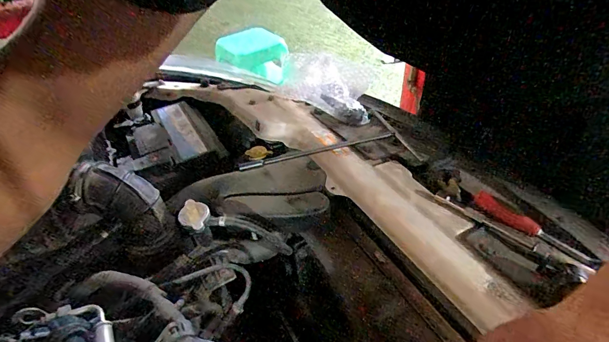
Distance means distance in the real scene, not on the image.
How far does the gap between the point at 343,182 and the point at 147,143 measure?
41.0cm

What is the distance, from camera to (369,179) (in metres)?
0.588

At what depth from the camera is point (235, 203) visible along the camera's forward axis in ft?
1.904

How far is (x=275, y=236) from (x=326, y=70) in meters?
0.379

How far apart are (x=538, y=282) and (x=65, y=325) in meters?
0.551

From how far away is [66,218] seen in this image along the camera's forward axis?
1.594 feet

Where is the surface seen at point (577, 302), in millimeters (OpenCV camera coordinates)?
(182, 88, 233)

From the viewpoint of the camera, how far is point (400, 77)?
7.778ft

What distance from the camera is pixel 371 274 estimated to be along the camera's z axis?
54.8 cm

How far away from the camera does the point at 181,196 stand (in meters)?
0.616

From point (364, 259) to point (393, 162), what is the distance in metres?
0.169

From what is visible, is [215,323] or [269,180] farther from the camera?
[269,180]

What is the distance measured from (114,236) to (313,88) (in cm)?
47.5

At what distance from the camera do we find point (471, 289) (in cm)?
43.0

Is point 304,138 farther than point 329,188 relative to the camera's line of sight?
Yes

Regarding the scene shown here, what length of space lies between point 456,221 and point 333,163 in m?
0.223

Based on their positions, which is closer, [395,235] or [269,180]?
[395,235]

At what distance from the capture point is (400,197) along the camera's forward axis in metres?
0.540

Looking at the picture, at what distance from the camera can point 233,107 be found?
820 mm

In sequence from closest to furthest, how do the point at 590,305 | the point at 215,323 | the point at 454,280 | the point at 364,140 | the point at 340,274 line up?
the point at 590,305
the point at 454,280
the point at 215,323
the point at 340,274
the point at 364,140

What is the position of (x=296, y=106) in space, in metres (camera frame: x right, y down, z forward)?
(-0.017, -0.143, 0.777)

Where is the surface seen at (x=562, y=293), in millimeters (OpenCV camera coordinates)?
(286, 136, 388)

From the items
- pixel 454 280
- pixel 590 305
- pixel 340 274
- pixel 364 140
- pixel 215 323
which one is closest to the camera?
pixel 590 305
